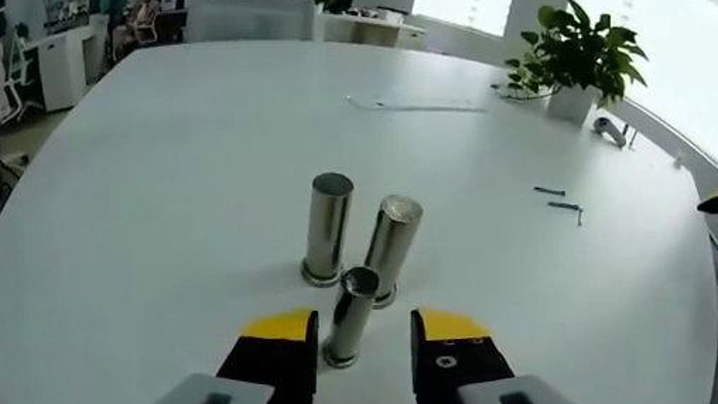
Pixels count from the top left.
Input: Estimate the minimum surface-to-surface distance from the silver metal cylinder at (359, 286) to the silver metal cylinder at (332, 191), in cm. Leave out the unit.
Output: 4
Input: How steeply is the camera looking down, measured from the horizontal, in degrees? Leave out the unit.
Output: 37
